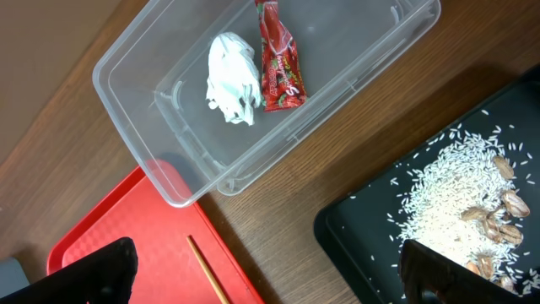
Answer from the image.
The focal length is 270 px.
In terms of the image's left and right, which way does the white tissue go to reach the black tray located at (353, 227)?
right
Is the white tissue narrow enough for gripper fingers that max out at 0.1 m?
yes
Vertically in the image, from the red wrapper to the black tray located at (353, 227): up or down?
down
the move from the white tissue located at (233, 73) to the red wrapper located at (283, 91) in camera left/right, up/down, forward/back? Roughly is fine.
right by 0.06 m; down by 0.02 m; back by 0.01 m
